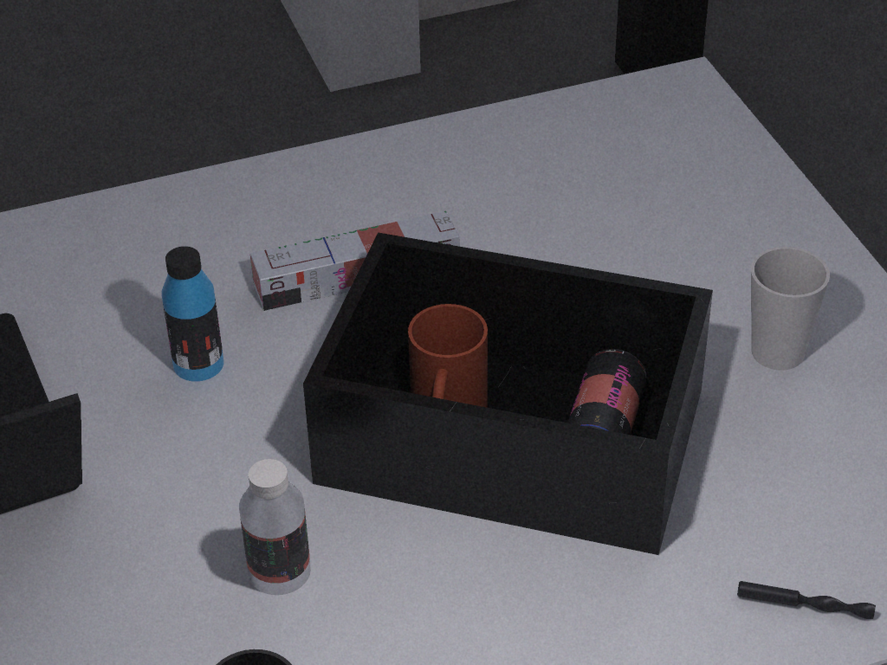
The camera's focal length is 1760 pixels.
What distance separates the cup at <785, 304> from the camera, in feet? 5.0
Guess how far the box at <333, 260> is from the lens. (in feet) 5.5
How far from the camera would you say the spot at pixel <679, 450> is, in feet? 4.8
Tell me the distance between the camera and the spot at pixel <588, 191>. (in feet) 5.9
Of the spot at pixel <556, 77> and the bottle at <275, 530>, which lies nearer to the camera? bottle at <275, 530>
